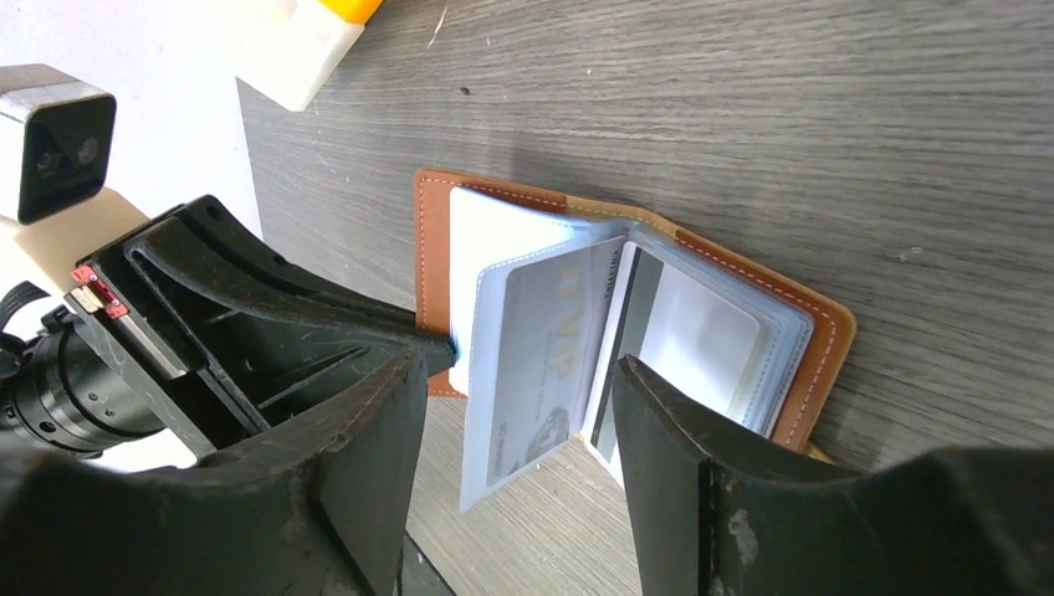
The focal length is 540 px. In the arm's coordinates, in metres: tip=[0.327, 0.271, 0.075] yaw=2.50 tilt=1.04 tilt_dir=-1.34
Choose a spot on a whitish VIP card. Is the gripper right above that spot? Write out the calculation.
Whitish VIP card: at (558, 292)
Going straight down, the gripper lands at: (637, 325)
Error right in the image ≈ -0.011 m
Error up in the image ≈ 0.013 m
Image right, in the arm's axes = (cos(yaw), sin(yaw)) = (cos(2.50), sin(2.50)) = (-0.801, 0.598)
Image up, in the arm's axes = (-sin(yaw), cos(yaw)) = (-0.598, -0.801)
Move = error right · image right + error up · image up = -0.011 · (-0.801, 0.598) + 0.013 · (-0.598, -0.801) = (0.001, -0.017) m
Target = tip + move = (0.327, 0.271) + (0.001, -0.017) = (0.328, 0.254) m
Length of the move = √(0.001² + (-0.017)²) = 0.017 m
Lined up (within 0.02 m)? 0.017 < 0.02, so yes
